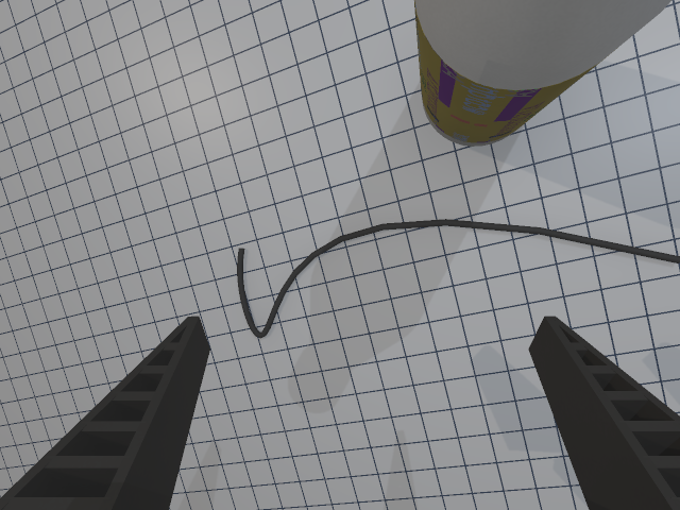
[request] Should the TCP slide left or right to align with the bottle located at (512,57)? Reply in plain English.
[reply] Right!
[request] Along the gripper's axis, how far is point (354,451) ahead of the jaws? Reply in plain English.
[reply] Estimated 45 millimeters.
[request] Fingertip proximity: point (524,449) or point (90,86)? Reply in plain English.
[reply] Point (524,449).
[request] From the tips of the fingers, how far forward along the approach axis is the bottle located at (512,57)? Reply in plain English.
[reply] 21 millimeters or so.
